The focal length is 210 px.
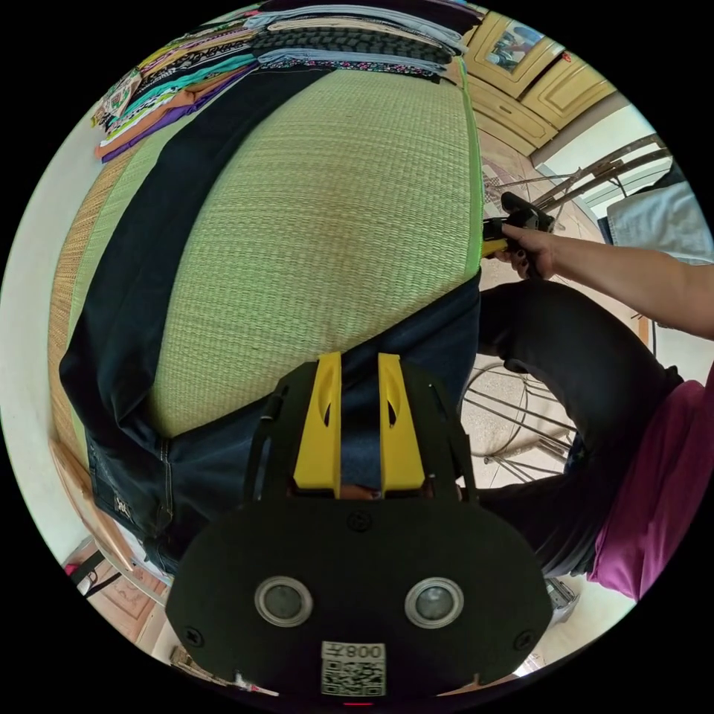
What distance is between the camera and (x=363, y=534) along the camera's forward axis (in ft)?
0.146
